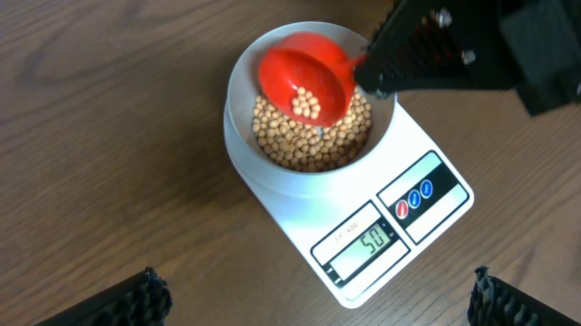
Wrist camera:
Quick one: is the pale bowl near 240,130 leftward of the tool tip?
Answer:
Yes.
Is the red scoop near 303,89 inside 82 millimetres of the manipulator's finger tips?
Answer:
No.
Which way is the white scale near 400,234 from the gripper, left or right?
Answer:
right
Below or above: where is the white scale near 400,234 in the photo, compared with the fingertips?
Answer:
Above.
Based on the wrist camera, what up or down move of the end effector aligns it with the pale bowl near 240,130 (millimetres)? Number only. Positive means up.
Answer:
3
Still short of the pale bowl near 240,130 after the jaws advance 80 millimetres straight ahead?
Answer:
Yes.
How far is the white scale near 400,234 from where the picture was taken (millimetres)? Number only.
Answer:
274
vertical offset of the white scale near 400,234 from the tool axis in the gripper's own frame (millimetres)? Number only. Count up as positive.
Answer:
-90
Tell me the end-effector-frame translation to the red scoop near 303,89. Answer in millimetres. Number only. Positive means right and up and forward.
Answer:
(-12, 30, 159)
